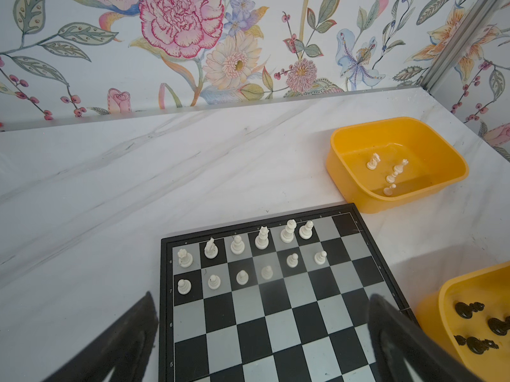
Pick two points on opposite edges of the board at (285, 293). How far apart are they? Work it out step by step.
Real size ≈ 32.2 cm
Opposite edges: (160, 293), (400, 293)
Size in the image = 400 - 160 = 240 px
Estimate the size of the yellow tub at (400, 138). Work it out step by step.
Real size ≈ 24.7 cm
Opposite edges: (332, 178), (447, 142)
Size in the image = √((447 - 332)² + (178 - 142)²) = 121 px
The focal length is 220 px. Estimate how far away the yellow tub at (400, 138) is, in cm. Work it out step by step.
Depth = focal length × real size / size in the image = 220 × 24.7 / 121 = 44.9 cm
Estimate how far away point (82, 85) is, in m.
0.44
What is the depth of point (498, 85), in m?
0.57
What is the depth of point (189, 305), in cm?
26.4
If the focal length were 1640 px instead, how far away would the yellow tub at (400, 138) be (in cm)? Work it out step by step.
Depth = focal length × real size / size in the image = 1640 × 24.7 / 121 = 334.8 cm
